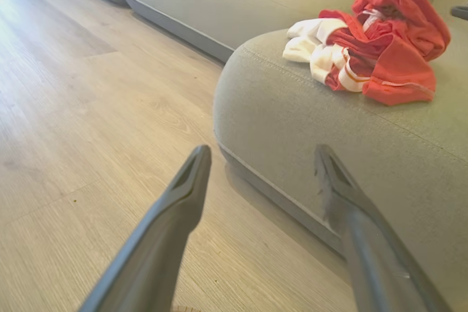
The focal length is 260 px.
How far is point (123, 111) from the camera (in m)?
0.79
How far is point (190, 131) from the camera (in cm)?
78.1
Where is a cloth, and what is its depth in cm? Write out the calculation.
Location: (368, 49)
Endpoints: (325, 84), (440, 17)
Span in the image = sqrt((440 - 325)^2 + (84 - 17)^2) = 133 px
Actual span: about 19.6 cm
Distance from the camera = focal length * actual span / span in the image = 260 * 19.6 / 133 = 38.3 cm
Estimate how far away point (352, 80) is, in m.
0.37
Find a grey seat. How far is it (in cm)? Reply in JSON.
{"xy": [446, 158], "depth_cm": 33.0}
